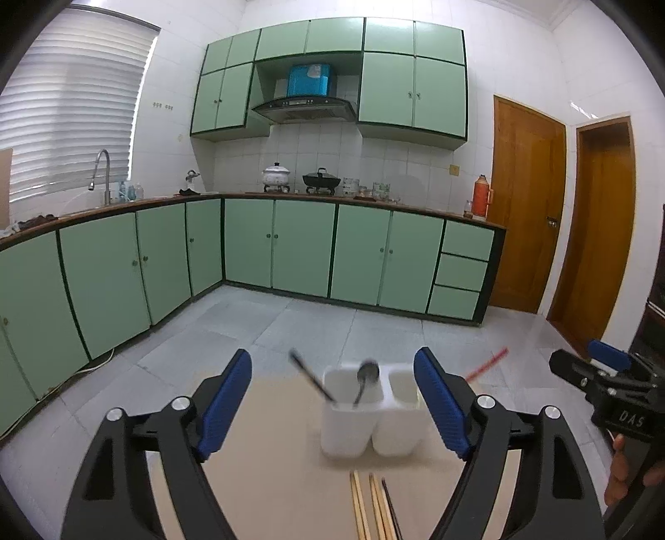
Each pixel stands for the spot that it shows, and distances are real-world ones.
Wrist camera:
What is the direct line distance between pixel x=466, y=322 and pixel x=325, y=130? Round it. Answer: 7 ft
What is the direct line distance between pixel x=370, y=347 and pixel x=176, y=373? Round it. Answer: 4 ft
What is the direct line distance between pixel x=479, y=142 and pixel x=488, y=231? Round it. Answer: 3 ft
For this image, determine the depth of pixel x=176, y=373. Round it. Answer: 3 ft
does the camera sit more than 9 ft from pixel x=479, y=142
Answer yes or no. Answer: no
